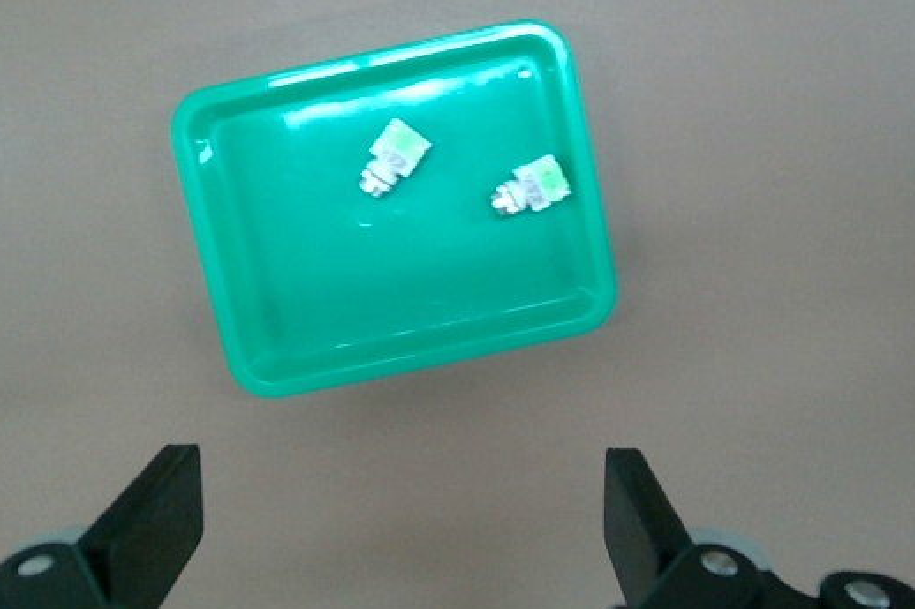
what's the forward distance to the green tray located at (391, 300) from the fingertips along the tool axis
Roughly 43.2 centimeters.
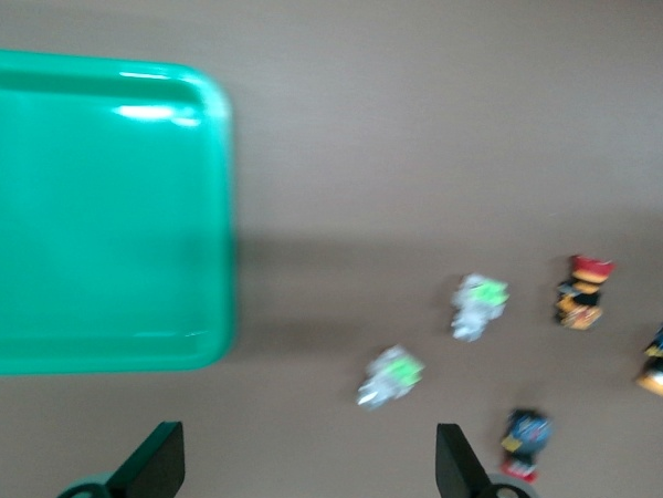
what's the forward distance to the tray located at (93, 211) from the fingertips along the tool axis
Roughly 22.9 centimeters.
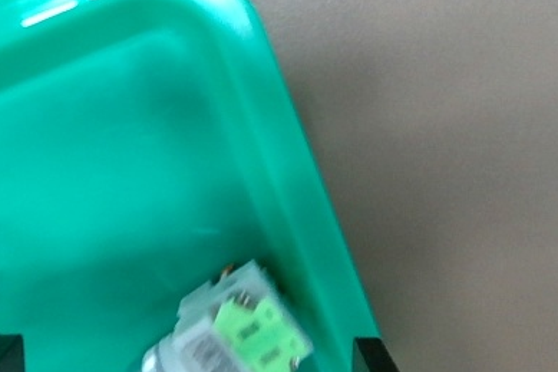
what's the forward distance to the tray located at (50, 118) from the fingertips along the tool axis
Roughly 4.1 centimeters.
